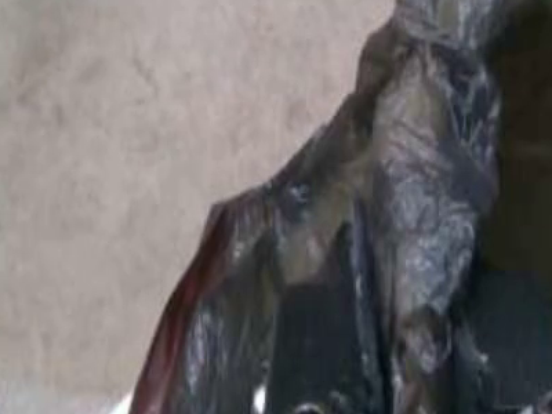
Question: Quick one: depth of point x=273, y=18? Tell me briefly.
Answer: In camera coordinates, point x=273, y=18 has a depth of 0.829 m.

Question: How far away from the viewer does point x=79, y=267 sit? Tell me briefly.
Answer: Relative to the camera, point x=79, y=267 sits at a depth of 0.621 m.

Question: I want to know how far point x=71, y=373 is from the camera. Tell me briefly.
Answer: The z-distance from the camera to point x=71, y=373 is 0.565 m.

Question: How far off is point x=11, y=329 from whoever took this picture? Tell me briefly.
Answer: The distance from the camera to point x=11, y=329 is 0.586 m.

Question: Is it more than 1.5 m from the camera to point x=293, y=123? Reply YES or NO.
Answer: NO

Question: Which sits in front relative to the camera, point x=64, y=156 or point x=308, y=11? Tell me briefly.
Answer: Of point x=64, y=156 and point x=308, y=11, the shallower in depth is point x=64, y=156.

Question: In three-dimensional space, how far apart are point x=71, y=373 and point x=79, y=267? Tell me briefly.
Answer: The estimated distance from point x=79, y=267 to point x=71, y=373 is 0.083 m.

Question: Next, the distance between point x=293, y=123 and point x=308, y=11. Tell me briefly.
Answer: The segment joining point x=293, y=123 and point x=308, y=11 has a length of 0.156 m.

